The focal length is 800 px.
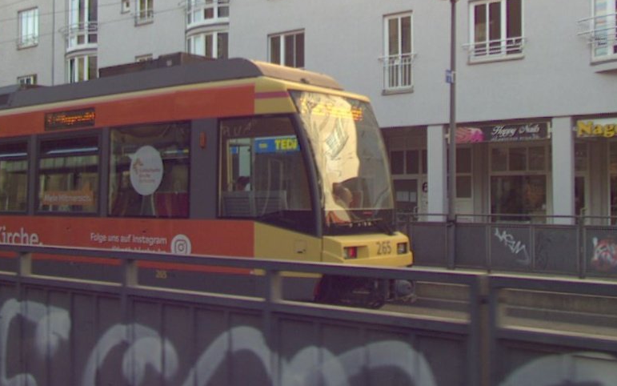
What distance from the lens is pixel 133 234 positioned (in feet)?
35.1

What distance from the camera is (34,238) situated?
12074mm

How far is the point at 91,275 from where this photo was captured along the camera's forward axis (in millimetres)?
11234

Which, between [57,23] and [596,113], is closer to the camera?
[596,113]

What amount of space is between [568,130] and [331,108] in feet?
37.0

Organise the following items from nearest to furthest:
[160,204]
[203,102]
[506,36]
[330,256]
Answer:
[330,256] < [203,102] < [160,204] < [506,36]

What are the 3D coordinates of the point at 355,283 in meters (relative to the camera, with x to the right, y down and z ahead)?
(0.57, 1.11, 10.22)

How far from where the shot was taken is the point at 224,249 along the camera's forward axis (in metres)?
9.93

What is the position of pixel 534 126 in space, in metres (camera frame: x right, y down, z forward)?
(5.54, -1.62, 20.47)

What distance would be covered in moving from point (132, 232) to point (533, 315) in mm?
5256

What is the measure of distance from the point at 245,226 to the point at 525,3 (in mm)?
15855

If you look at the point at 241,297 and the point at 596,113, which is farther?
the point at 596,113

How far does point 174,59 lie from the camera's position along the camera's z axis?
35.7ft

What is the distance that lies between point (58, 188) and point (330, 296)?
20.5ft

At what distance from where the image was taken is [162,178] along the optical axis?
410 inches

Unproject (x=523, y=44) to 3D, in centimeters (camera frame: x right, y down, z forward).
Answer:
(529, -360, 2048)

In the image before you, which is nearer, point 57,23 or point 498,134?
point 498,134

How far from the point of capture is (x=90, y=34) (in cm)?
2963

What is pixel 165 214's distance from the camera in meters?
10.8

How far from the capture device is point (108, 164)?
13.7 metres

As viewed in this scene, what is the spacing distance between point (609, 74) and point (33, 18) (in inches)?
907

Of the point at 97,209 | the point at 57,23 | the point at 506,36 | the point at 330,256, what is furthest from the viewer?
the point at 57,23

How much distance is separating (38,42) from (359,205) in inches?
968
